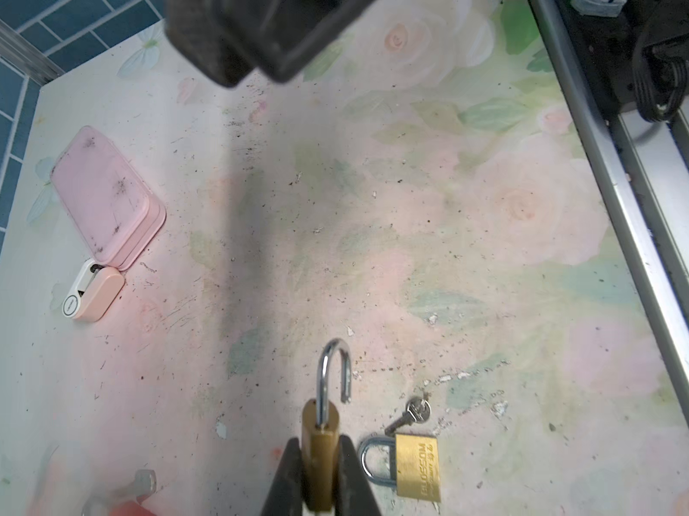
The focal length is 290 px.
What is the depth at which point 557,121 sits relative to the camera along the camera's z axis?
24.4 centimetres

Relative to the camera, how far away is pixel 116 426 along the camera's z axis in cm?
25.6

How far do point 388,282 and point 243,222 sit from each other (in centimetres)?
15.7

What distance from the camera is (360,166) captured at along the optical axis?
276mm

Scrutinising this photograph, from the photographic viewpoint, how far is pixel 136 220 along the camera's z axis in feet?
0.95

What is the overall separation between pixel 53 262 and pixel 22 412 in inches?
6.84

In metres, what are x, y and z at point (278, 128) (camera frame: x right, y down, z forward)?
(-0.072, -0.128, 0.315)

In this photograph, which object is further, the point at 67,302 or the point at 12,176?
the point at 12,176

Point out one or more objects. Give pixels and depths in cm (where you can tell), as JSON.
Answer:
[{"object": "shackle", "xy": [321, 379]}, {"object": "brass padlock", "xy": [320, 450], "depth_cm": 7.1}, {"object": "key", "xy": [409, 413], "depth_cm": 20.1}]

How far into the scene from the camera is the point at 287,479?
6.9 centimetres

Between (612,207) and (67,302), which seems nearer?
(612,207)

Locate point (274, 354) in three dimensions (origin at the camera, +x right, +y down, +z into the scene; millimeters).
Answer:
(-62, 78, 240)

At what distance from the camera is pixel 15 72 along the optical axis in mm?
490

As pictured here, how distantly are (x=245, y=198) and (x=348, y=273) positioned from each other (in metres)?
0.14

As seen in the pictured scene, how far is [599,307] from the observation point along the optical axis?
199 mm

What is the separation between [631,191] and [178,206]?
0.40 meters

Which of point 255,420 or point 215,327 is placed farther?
point 215,327

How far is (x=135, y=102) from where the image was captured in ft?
1.32
